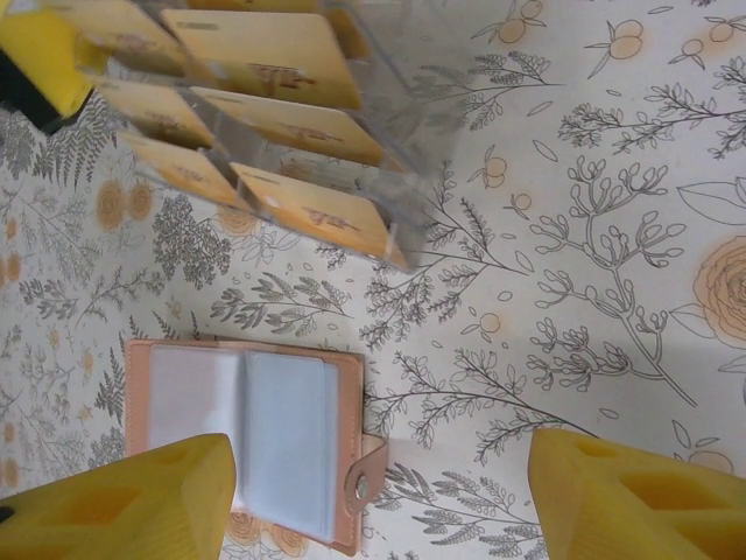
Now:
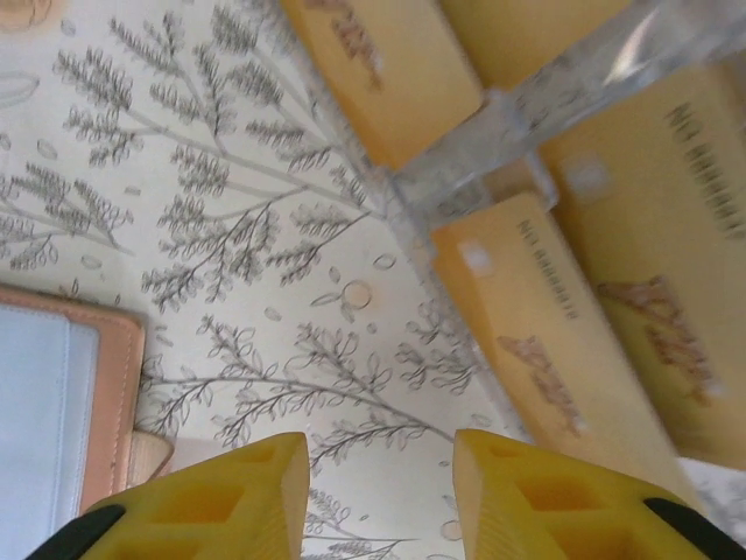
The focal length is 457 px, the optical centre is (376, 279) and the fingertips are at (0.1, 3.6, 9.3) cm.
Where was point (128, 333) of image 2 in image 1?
[353, 365]
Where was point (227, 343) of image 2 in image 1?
[412, 368]
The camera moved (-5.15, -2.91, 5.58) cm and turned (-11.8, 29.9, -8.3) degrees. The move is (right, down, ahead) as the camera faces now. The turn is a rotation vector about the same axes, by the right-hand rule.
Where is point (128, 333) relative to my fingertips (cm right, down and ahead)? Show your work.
Same point in image 1: (353, 365)
Lens distortion: small
Corrected for the turn = (353, 365) rotated by (11.8, -29.9, 8.3) degrees = (77, 250)
Disparity in y = 250 - 333 = -83 px
Pixels from centre = 250 - 279 = -29 px
Depth = (focal length * move down - pixels from centre * move ahead) / disparity = (457 * (-2.91) - (-29) * 5.58) / (-83) = (-1329.87 - (-161.82)) / (-83) = -1168.05 / (-83) = 14.1 cm
Right of the camera = (x - centre x) * depth / focal length = (128 - 376) * 14.1 / 457 = -7.7 cm
Down from the camera = (y - centre y) * depth / focal length = (333 - 279) * 14.1 / 457 = 1.7 cm
Offset = (right, down, depth) - fingertips = (-7.7, 1.7, 14.1) - (0.1, 3.6, 9.3) = (-7.8, -1.9, 4.8) cm
Would the fingertips close on that exact spot? no
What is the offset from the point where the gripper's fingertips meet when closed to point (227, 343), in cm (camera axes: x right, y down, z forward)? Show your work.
Same point in image 1: (412, 368)
Lens distortion: small
Corrected for the turn = (412, 368) rotated by (11.8, -29.9, 8.3) degrees = (153, 261)
Disparity in y = 261 - 343 = -82 px
Pixels from centre = 261 - 279 = -18 px
Depth = (focal length * move down - pixels from centre * move ahead) / disparity = (457 * (-2.91) - (-18) * 5.58) / (-82) = (-1329.87 - (-100.44)) / (-82) = -1229.43 / (-82) = 15.0 cm
Right of the camera = (x - centre x) * depth / focal length = (227 - 376) * 15.0 / 457 = -4.9 cm
Down from the camera = (y - centre y) * depth / focal length = (343 - 279) * 15.0 / 457 = 2.1 cm
Offset = (right, down, depth) - fingertips = (-4.9, 2.1, 15.0) - (0.1, 3.6, 9.3) = (-5.0, -1.5, 5.7) cm
Would the fingertips close on that exact spot? no
